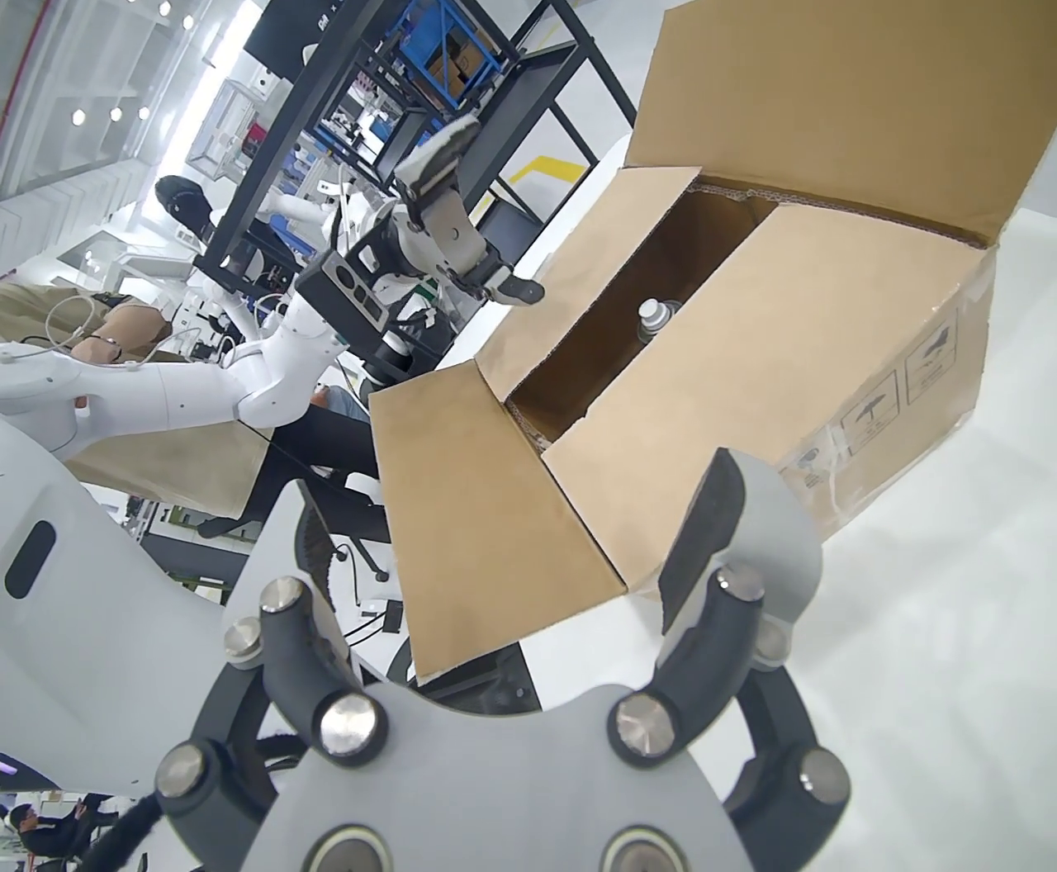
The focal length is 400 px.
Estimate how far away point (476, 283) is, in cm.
33.5
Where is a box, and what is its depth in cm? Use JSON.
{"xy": [823, 177], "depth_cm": 20.8}
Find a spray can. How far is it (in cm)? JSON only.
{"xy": [655, 313], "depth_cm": 32.1}
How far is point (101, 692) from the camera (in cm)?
31.5
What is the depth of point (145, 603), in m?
0.374
